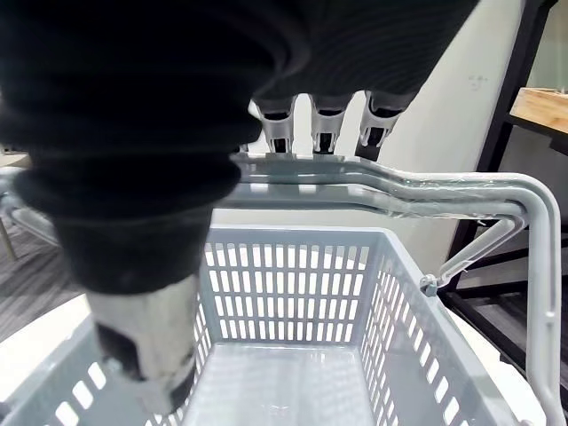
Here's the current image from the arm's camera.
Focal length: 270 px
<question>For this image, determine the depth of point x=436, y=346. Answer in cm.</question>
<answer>17.2 centimeters</answer>
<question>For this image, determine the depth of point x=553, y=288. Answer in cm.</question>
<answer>11.0 centimeters</answer>
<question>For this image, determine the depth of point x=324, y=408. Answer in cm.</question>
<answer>31.9 centimeters</answer>
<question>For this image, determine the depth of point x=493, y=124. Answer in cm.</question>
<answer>66.2 centimeters</answer>
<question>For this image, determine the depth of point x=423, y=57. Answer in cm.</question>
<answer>6.8 centimeters</answer>
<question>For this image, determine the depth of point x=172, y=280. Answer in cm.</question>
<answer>7.0 centimeters</answer>
